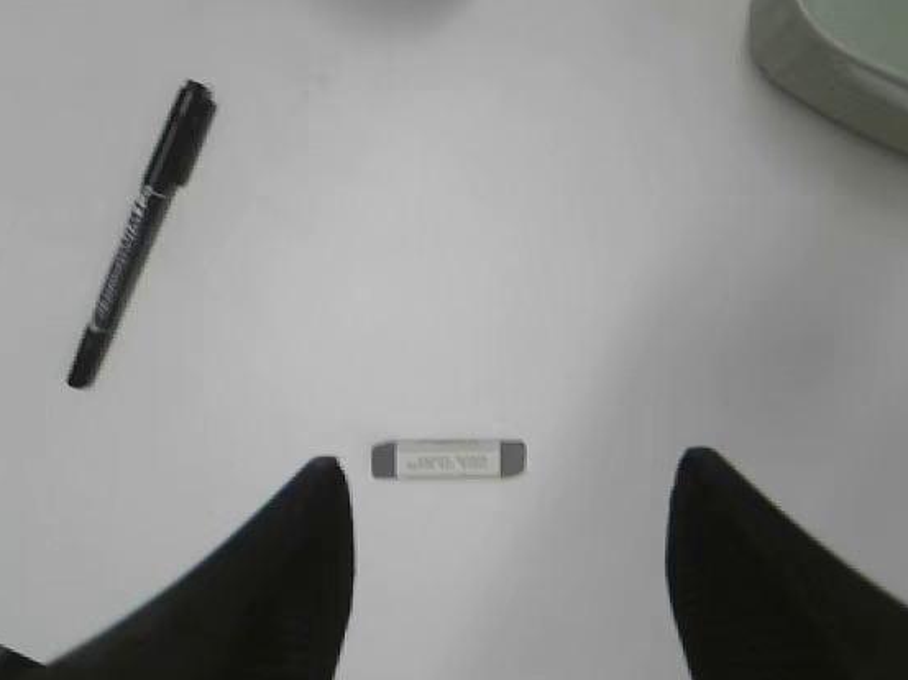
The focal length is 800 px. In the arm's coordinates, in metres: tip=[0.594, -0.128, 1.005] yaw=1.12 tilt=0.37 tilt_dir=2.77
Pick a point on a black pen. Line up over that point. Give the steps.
Black pen: pixel (192, 112)
Going straight down, the gripper lands at: (520, 375)
Offset right in the image: about -0.133 m
Offset up in the image: about 0.109 m
Image right, in the arm's axes = (cos(yaw), sin(yaw)) = (cos(1.12), sin(1.12)) = (0.436, 0.900)
Image up, in the arm's axes = (-sin(yaw), cos(yaw)) = (-0.900, 0.436)
Move = offset right * image right + offset up * image up = -0.133 * (0.436, 0.900) + 0.109 * (-0.900, 0.436) = (-0.156, -0.072) m
New position = tip + move = (0.594, -0.128) + (-0.156, -0.072) = (0.438, -0.200) m
Distance to move = sqrt((-0.156)^2 + (-0.072)^2) = 0.172 m
Already lined up (within 0.02 m)? 0.172 >= 0.02, so no
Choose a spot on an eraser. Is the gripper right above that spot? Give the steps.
Eraser: pixel (408, 460)
Going straight down, the gripper lands at: (520, 375)
Offset right in the image: about -0.047 m
Offset up in the image: about -0.035 m
Image right, in the arm's axes = (cos(yaw), sin(yaw)) = (cos(1.12), sin(1.12)) = (0.436, 0.900)
Image up, in the arm's axes = (-sin(yaw), cos(yaw)) = (-0.900, 0.436)
Move = offset right * image right + offset up * image up = -0.047 * (0.436, 0.900) + (-0.035) * (-0.900, 0.436) = (0.011, -0.058) m
New position = tip + move = (0.594, -0.128) + (0.011, -0.058) = (0.605, -0.186) m
Distance to move = sqrt(0.011^2 + (-0.058)^2) = 0.059 m
Lined up (within 0.02 m)? 0.059 >= 0.02, so no
